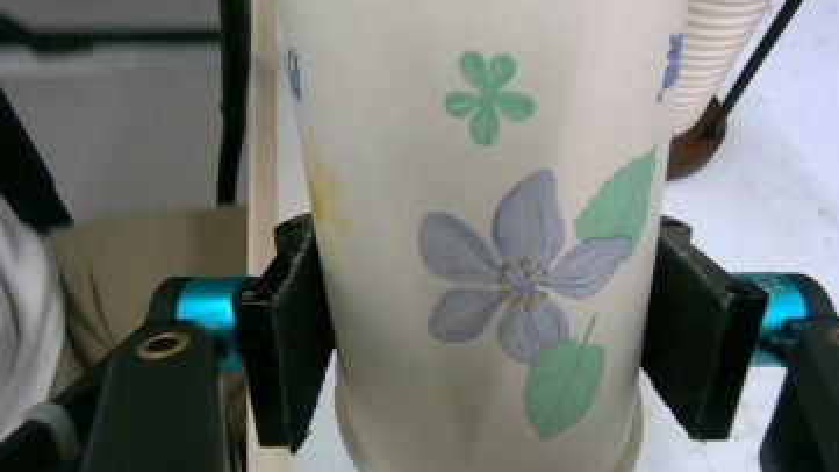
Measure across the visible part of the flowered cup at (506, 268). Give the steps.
True span ≈ 5.4 cm
Edges: (324, 268), (649, 268)
Apparent span = 649 − 324 = 325 px
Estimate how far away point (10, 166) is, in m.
0.419
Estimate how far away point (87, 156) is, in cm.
111.7
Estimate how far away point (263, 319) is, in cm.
7.7
